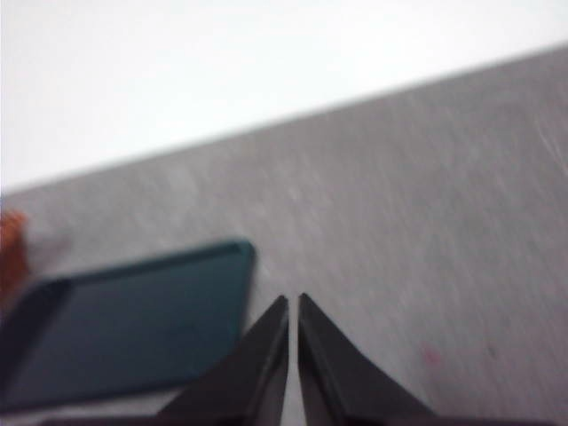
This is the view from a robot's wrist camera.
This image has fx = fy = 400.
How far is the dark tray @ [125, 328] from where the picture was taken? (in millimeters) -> Close to 355 mm.
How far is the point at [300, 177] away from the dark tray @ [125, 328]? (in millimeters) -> 270 mm or so.
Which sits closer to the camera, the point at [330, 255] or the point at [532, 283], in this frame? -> The point at [532, 283] is the nearer one.
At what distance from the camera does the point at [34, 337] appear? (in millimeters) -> The depth is 382 mm.
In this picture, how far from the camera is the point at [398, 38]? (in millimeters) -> It's 633 mm away.
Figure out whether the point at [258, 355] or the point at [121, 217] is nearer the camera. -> I'd say the point at [258, 355].
